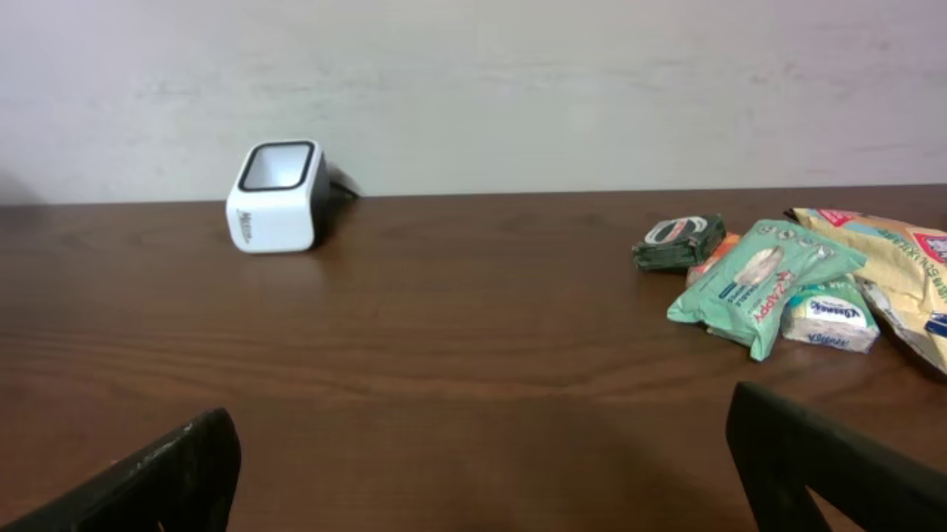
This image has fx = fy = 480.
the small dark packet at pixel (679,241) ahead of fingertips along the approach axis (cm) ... 32
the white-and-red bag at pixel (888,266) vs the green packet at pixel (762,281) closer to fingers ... green packet
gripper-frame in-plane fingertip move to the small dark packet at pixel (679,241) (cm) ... right: 18, down: 8
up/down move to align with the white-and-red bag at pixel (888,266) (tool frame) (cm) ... down: 8
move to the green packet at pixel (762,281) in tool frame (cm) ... right: 21, down: 9, forward: 24
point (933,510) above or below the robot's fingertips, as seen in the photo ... below
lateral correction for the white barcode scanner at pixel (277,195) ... left
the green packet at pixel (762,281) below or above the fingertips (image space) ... above
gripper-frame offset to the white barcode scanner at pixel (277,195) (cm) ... left: 19, down: 7, forward: 39
